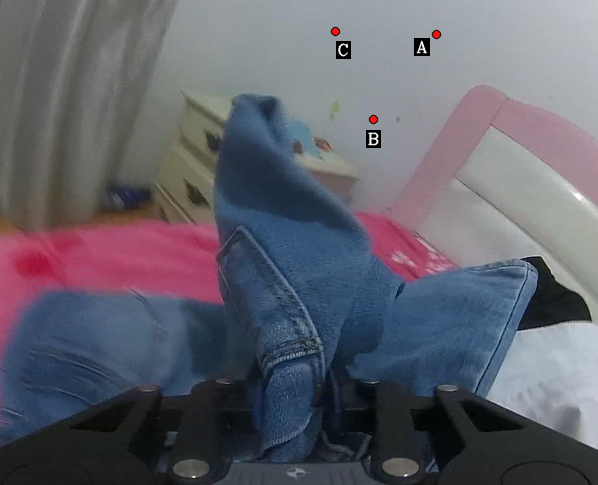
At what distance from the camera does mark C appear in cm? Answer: approx. 117 centimeters
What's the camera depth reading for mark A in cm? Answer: approx. 97 centimeters
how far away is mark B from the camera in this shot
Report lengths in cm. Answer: approx. 117 centimeters
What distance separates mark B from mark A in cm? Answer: approx. 38 centimeters
